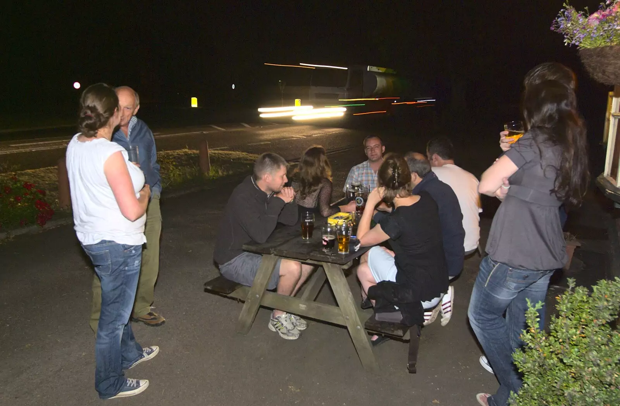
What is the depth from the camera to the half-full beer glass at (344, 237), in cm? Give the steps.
Edge pixels: (344, 220), (340, 253)
Physical span across the view ≈ 26.1 cm
Span in pixels = √((344 − 340)² + (253 − 220)²) = 33 px
Focal length ≈ 490 px
Depth = focal length × physical span ÷ span in pixels = 490 × 26.1 ÷ 33 = 387.5 cm
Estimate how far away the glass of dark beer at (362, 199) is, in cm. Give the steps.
Edge pixels: (364, 185), (356, 211)
Physical span across the view ≈ 28.7 cm
Span in pixels = √((364 − 356)² + (211 − 185)²) = 27 px
Depth = focal length × physical span ÷ span in pixels = 490 × 28.7 ÷ 27 = 520.9 cm
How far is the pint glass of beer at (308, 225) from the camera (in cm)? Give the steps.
Edge pixels: (308, 211), (306, 240)
Physical span across the view ≈ 24.6 cm
Span in pixels = √((308 − 306)² + (240 − 211)²) = 29 px
Depth = focal length × physical span ÷ span in pixels = 490 × 24.6 ÷ 29 = 415.7 cm
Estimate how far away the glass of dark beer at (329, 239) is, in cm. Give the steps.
Edge pixels: (328, 223), (329, 251)
Physical span across the view ≈ 22.5 cm
Span in pixels = √((329 − 328)² + (251 − 223)²) = 28 px
Depth = focal length × physical span ÷ span in pixels = 490 × 22.5 ÷ 28 = 393.8 cm
